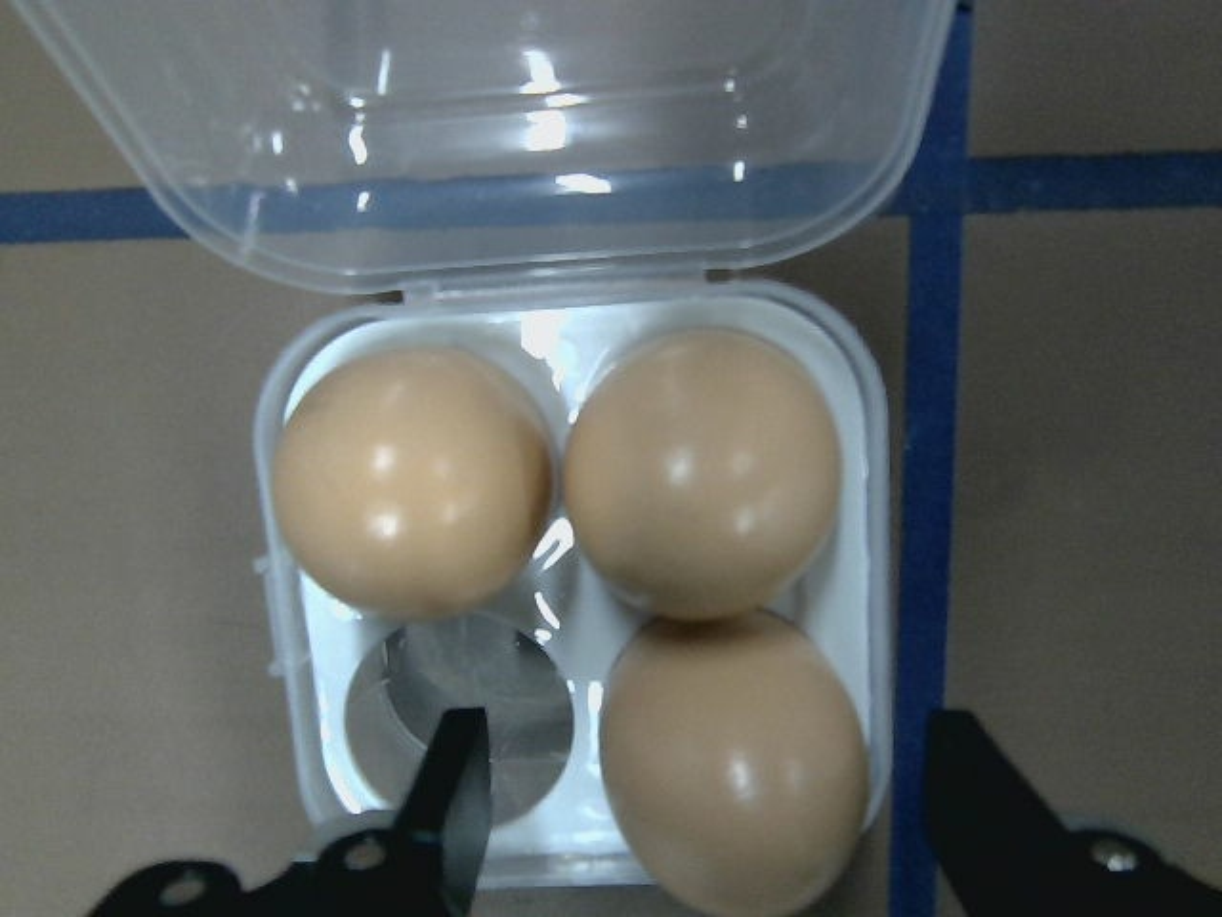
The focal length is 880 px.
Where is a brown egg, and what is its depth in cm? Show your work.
Pixel: (736, 778)
Opposite edges: (604, 777), (865, 756)
Size in the image = √((865 − 604)² + (777 − 756)²) = 262 px
Actual size ≈ 4.0 cm
Depth = focal length × actual size / size in the image = 880 × 4.0 / 262 = 13.4 cm
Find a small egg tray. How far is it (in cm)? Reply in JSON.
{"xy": [558, 335], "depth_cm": 14.0}
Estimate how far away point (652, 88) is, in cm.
16.3
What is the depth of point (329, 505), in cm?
11.9
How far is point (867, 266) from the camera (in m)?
0.168
